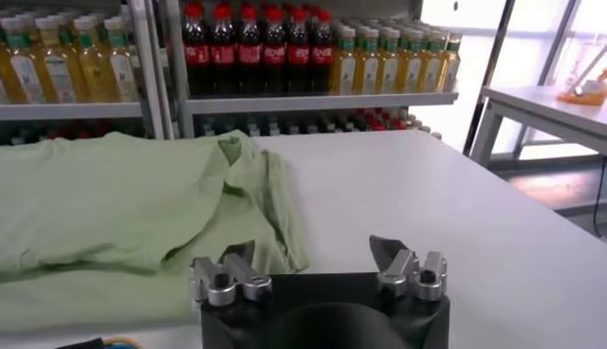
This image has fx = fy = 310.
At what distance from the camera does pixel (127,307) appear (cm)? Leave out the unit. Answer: 20.2
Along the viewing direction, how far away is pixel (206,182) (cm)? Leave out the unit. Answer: 33.8
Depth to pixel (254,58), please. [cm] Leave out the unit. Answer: 88.6
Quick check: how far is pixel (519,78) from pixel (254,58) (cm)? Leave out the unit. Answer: 172.8
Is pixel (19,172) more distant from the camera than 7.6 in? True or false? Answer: true
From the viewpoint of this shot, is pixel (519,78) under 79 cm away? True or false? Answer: false
